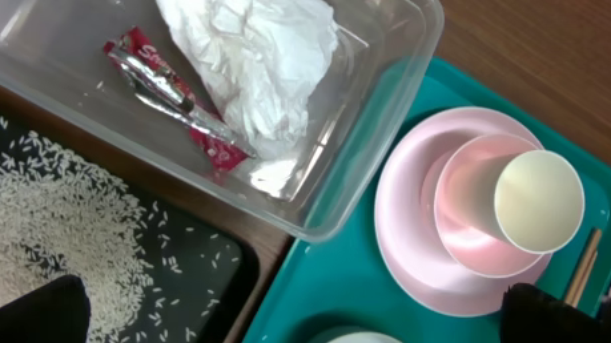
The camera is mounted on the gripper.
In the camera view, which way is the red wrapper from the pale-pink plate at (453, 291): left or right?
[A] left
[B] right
[A]
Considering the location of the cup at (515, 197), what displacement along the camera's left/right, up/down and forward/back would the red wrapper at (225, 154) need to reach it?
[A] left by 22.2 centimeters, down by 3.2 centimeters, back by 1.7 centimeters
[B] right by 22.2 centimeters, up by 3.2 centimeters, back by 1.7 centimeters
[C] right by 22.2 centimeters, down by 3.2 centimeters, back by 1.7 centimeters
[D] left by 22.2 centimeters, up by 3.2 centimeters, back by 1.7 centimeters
[C]
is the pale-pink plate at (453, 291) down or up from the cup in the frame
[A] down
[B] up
[A]
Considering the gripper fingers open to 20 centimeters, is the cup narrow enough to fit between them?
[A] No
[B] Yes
[B]
